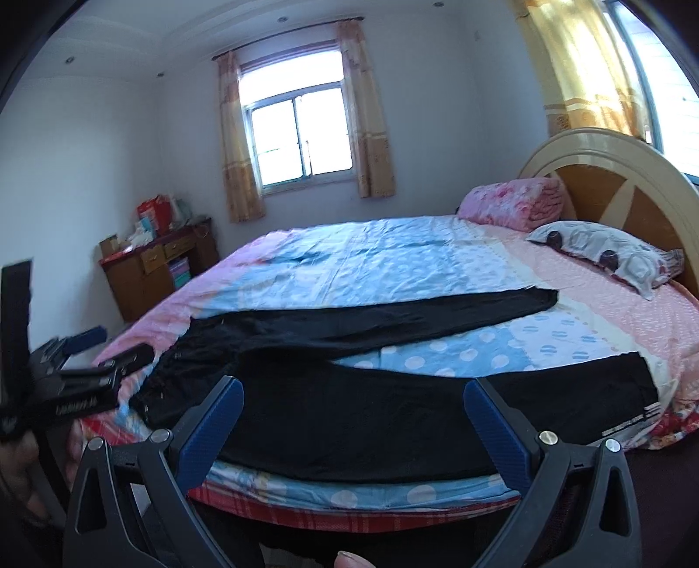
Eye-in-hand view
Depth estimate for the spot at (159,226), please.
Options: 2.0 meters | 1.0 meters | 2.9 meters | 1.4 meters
2.0 meters
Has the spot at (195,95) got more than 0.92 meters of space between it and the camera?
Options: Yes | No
Yes
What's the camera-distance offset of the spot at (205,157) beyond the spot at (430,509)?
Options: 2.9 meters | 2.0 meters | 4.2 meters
2.0 meters
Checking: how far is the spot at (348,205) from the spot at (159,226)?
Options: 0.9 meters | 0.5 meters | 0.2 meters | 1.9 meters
1.9 meters
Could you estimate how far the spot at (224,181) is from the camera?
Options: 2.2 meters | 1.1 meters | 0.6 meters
2.2 meters
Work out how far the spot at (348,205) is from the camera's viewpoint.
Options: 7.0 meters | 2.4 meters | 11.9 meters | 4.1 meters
2.4 meters
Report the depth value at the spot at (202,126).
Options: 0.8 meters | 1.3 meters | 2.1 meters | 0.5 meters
2.1 meters
